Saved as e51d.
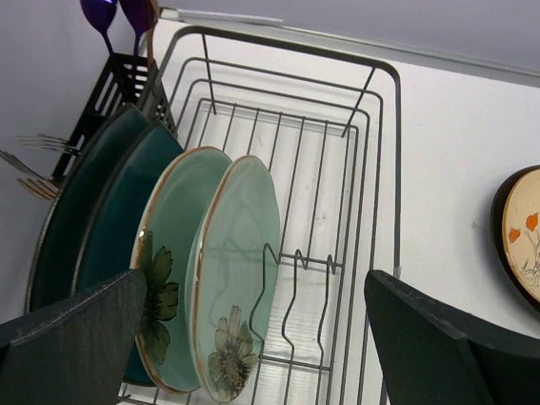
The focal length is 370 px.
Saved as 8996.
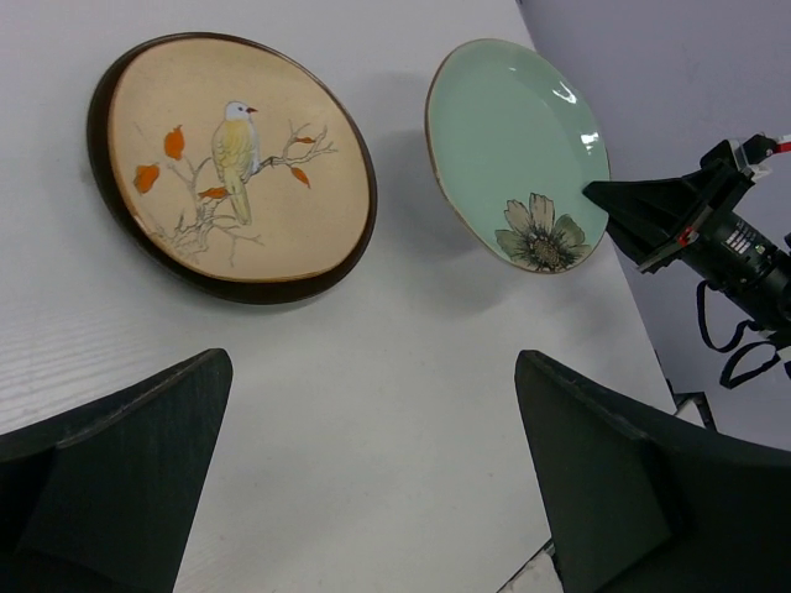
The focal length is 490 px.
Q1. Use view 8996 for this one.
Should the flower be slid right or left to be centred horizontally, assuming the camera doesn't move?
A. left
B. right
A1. A

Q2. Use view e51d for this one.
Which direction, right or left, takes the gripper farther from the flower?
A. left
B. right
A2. B

